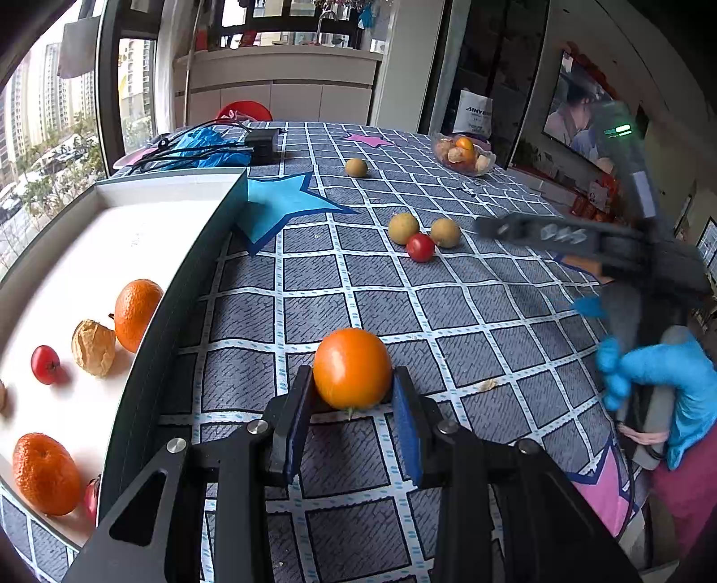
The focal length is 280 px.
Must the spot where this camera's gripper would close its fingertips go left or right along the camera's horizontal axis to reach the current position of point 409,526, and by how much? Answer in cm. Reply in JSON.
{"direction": "right", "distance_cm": 2.4}

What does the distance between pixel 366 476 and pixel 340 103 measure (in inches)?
66.25

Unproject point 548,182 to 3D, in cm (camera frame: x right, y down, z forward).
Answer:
(199.6, -125.4, 206.5)

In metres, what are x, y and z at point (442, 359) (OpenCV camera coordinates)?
(0.050, 0.030, 0.146)

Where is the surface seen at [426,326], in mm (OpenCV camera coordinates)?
(45, 12, 161)

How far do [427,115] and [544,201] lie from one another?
129.4 cm

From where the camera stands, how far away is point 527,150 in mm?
1885

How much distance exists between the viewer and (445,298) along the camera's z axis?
0.592 ft

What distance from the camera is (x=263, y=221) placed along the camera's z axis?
0.22m

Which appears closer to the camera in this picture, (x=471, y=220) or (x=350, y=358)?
(x=350, y=358)

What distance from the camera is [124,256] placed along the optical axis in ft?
0.53

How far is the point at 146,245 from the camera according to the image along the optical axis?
0.17m

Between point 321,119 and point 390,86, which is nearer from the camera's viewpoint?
point 390,86

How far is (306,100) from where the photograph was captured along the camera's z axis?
120.3 cm

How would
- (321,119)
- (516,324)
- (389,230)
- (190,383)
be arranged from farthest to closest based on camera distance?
1. (321,119)
2. (389,230)
3. (516,324)
4. (190,383)

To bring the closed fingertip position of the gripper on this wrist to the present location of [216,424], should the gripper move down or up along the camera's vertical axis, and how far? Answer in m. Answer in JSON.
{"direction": "down", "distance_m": 0.018}

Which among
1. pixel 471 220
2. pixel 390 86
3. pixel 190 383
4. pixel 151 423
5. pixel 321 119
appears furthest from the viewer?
pixel 321 119

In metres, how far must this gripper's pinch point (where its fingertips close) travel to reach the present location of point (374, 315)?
0.04

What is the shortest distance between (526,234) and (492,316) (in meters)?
0.07

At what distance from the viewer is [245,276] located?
0.17 metres

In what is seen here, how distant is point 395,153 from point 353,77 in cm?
124.3

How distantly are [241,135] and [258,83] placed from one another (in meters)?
1.12

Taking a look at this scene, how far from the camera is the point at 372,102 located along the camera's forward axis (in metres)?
1.29

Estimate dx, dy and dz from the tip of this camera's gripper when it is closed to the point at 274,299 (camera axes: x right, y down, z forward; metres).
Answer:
(-0.046, -0.039, 0.030)

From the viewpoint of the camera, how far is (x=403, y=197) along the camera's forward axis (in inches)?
11.29

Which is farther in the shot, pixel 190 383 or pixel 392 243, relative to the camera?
pixel 392 243

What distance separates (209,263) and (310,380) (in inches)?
4.38
